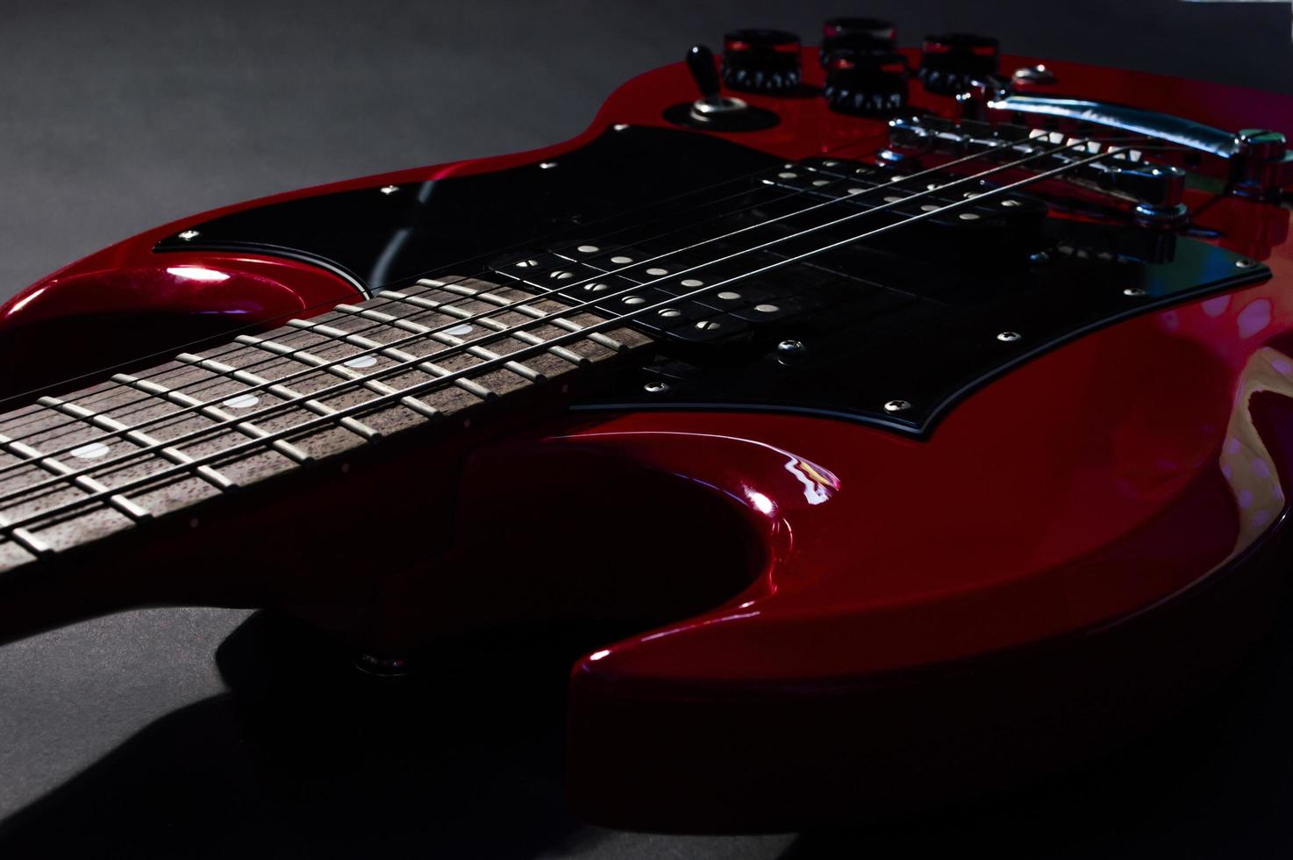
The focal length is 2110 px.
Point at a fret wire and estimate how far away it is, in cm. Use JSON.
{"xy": [392, 354], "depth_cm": 43.2}
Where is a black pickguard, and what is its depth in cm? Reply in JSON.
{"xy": [808, 299], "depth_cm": 46.6}
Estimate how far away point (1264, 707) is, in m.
0.449
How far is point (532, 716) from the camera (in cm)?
45.1
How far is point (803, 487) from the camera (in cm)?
40.8
